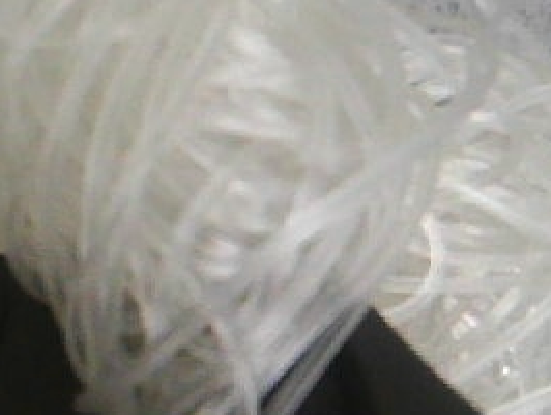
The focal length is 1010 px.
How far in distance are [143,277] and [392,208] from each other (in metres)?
0.029

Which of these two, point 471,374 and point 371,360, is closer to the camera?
point 371,360

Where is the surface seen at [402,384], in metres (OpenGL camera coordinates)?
(0.010, -0.015, -0.090)

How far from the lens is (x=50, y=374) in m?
0.093

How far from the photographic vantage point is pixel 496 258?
13.9 cm

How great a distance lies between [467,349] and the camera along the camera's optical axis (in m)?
0.139

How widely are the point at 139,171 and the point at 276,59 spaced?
20 mm

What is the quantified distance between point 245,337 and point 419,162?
0.033 meters

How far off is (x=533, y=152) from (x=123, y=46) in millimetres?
67

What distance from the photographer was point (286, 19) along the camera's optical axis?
0.110m

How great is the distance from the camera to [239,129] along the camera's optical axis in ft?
0.336

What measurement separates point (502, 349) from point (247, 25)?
0.207 feet

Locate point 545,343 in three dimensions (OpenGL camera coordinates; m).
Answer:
(0.039, -0.020, -0.159)

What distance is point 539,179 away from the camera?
0.147 meters

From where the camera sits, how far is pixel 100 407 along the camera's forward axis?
91 mm

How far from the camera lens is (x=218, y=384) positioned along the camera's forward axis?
0.304 feet

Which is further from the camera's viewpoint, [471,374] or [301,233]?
[471,374]

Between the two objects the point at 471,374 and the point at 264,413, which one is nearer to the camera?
the point at 264,413

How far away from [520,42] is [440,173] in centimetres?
13.6

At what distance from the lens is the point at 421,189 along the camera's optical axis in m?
0.115

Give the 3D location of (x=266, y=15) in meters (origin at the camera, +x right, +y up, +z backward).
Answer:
(-0.001, 0.021, -0.109)
